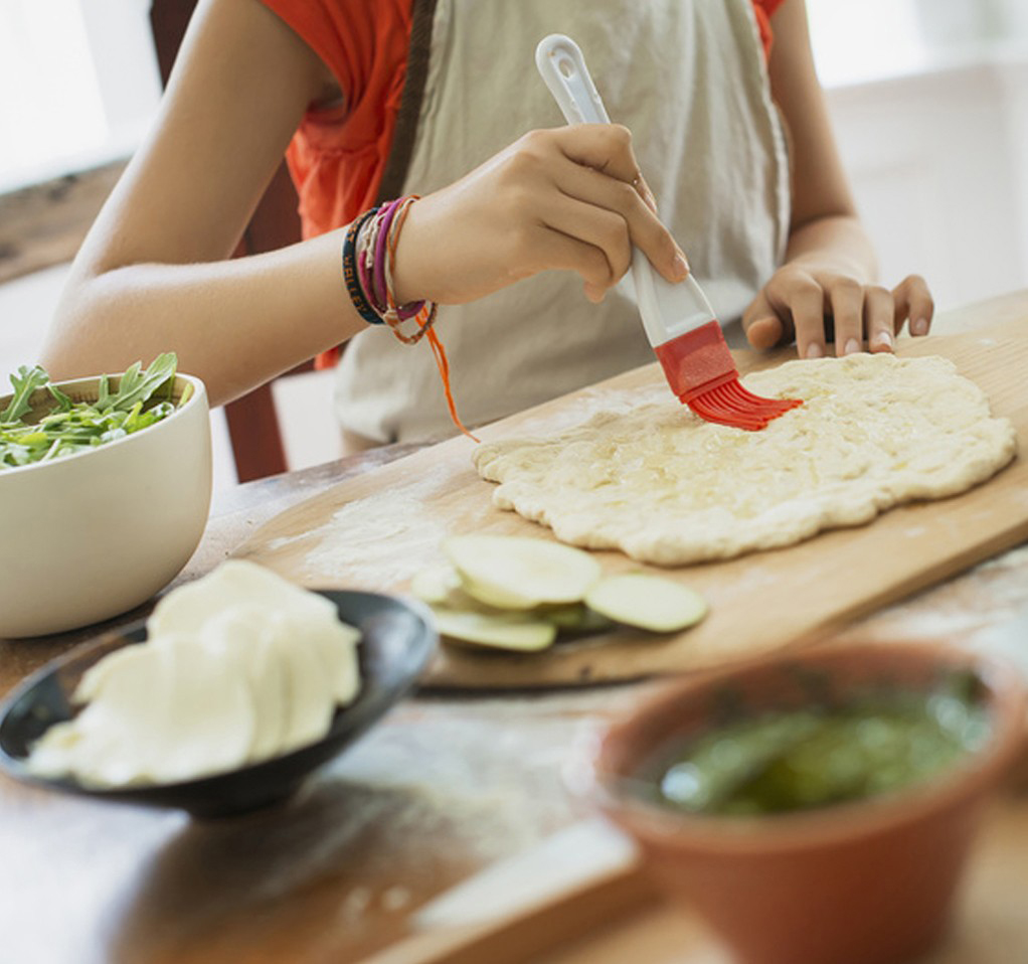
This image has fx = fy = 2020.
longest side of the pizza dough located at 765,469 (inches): 9.2
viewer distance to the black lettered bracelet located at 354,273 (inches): 39.7
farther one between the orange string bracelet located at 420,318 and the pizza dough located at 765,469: orange string bracelet
